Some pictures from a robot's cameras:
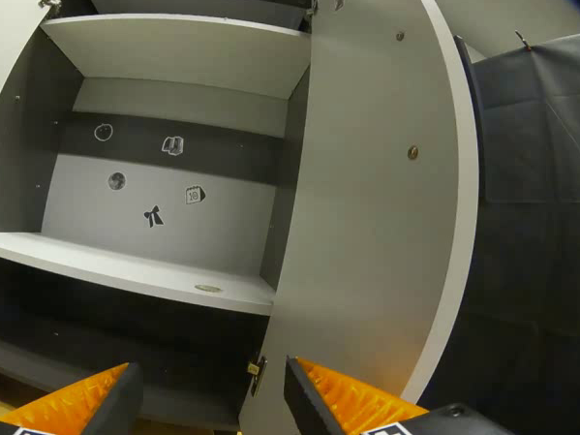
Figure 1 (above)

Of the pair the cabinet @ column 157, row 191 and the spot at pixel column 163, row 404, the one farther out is the cabinet @ column 157, row 191.
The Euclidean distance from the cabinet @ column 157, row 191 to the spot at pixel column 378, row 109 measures 49.9 cm.
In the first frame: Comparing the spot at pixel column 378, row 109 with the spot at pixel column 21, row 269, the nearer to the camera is the spot at pixel column 378, row 109.
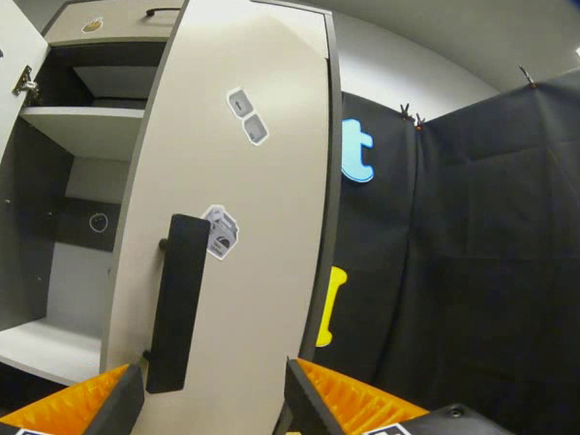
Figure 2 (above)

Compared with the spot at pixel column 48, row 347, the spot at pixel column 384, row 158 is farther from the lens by 78.7 cm.
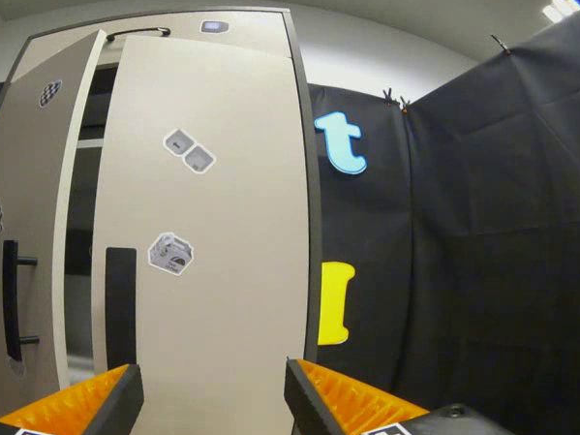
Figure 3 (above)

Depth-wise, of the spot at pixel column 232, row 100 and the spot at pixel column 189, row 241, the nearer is the spot at pixel column 189, row 241.
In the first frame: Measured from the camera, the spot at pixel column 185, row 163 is 59.4 cm away.
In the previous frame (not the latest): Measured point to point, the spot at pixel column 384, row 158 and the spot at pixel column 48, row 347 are 121.3 cm apart.
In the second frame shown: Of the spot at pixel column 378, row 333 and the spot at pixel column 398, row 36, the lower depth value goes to the spot at pixel column 378, row 333.
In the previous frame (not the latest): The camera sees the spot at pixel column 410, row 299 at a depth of 105.9 cm.
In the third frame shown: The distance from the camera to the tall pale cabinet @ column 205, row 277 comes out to 31.0 cm.
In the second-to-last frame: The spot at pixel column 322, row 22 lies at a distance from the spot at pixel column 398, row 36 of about 201.5 cm.
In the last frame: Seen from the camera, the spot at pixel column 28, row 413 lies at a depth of 5.7 cm.
